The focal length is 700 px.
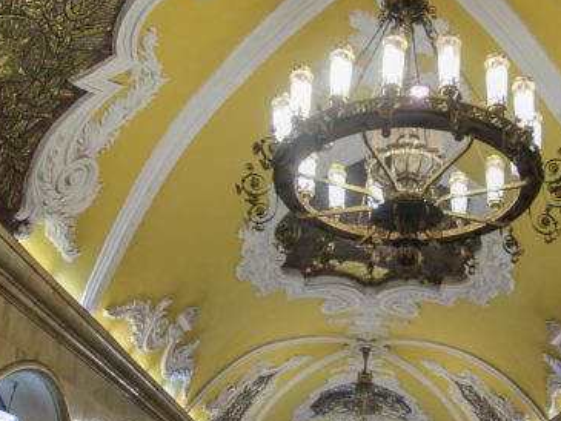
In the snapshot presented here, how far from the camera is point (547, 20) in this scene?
18.2 ft

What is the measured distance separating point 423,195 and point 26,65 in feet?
10.1

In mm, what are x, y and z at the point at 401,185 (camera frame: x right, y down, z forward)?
(677, -141, 3774)

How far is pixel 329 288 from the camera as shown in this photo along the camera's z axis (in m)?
11.3

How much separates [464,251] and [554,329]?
615cm

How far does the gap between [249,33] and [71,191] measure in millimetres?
2048

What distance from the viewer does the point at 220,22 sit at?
589 centimetres

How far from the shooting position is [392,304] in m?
11.9

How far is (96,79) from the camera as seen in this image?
565 cm

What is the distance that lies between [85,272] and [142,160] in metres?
1.32

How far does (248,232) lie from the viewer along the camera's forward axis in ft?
29.8

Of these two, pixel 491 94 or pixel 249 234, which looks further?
pixel 249 234

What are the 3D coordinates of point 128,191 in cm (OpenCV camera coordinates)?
(-143, -20, 703)

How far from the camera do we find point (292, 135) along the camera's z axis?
11.8 ft

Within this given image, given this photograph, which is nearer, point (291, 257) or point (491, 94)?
point (491, 94)

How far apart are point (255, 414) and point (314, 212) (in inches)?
539

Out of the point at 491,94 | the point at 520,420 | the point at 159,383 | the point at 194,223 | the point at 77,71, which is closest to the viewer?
the point at 491,94

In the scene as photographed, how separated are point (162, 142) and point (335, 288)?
5228 millimetres

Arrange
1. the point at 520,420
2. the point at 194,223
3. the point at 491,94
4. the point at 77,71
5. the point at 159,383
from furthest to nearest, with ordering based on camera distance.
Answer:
the point at 520,420 → the point at 159,383 → the point at 194,223 → the point at 77,71 → the point at 491,94

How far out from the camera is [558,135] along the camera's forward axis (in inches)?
260

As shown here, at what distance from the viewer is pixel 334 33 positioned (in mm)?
6219

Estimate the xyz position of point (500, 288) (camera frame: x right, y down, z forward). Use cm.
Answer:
(313, 110, 962)

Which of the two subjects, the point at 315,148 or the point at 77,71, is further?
the point at 77,71
